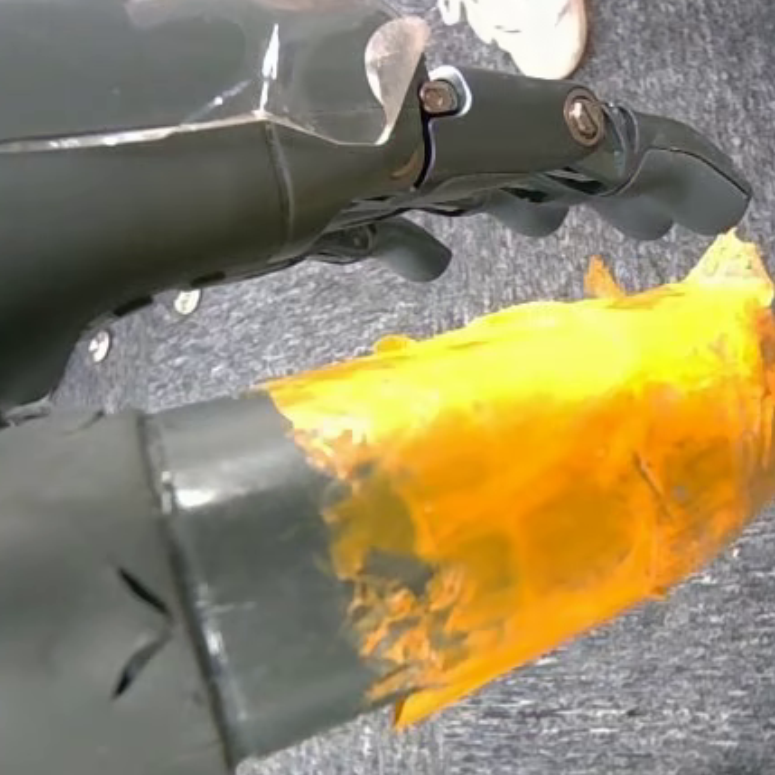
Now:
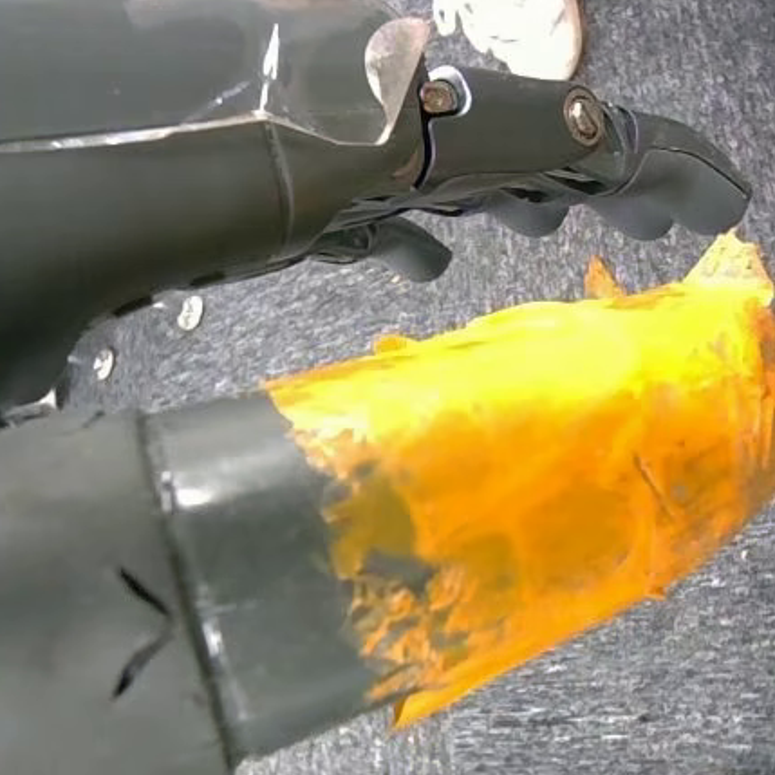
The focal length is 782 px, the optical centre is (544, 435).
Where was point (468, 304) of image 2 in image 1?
[467, 295]
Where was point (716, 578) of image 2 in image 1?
[707, 576]
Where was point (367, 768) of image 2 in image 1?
[356, 755]
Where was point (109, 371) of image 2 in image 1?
[105, 353]
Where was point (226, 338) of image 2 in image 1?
[223, 324]
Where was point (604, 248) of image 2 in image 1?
[603, 242]
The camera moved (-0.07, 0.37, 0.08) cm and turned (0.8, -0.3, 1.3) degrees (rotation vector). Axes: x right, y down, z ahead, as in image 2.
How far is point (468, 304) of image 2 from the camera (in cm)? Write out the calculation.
Match in image 1: (467, 295)
Lens distortion: small
Without the rotation = (467, 295) rotated by (-0.8, 0.3, -1.3) degrees = (468, 308)
Disparity in y = 308 - 304 = 4 px, too small to triangulate
Estimated depth ≈ 79.9 cm
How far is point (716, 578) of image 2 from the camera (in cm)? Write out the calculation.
Match in image 1: (707, 576)
Lens distortion: small
Without the rotation = (707, 576) rotated by (-0.8, 0.3, -1.3) degrees = (715, 584)
Disparity in y = 584 - 578 = 6 px, too small to triangulate
Estimated depth ≈ 62.6 cm
